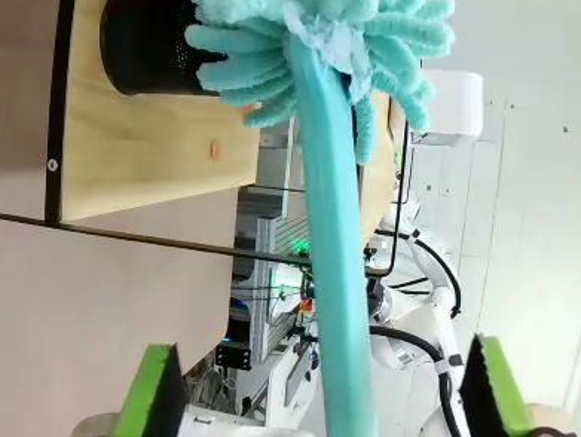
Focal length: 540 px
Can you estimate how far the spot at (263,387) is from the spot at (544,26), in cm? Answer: Just about 285.3 cm.
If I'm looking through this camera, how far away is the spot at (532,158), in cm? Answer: The depth is 334.3 cm.
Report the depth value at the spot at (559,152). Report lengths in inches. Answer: It's about 129.0 in away.
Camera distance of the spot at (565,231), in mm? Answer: Close to 3336 mm.
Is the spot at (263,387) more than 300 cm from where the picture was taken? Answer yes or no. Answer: no
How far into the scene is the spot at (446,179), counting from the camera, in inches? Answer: 139.2 in.
